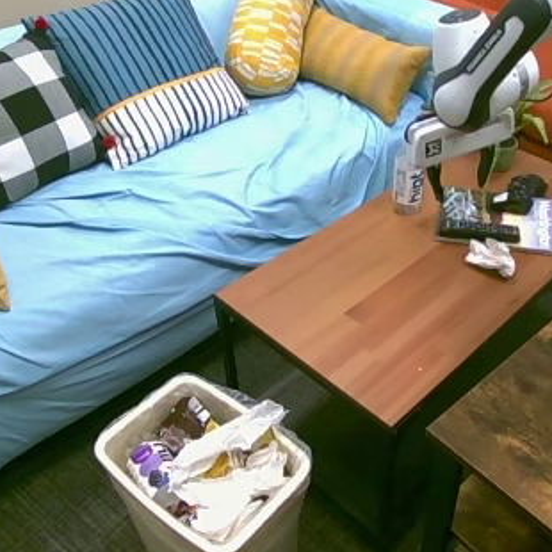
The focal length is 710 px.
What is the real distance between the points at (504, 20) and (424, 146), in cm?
32.7
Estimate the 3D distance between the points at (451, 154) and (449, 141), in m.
0.027
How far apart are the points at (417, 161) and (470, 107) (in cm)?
22.1
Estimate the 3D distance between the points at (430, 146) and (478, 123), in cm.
18.9
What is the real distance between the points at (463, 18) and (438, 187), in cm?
31.6
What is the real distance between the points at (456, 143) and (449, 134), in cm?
2.4
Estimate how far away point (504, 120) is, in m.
1.237
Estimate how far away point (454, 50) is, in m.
1.094
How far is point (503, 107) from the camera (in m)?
1.048
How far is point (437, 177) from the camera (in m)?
1.258
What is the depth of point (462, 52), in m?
1.094
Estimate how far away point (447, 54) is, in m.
1.102
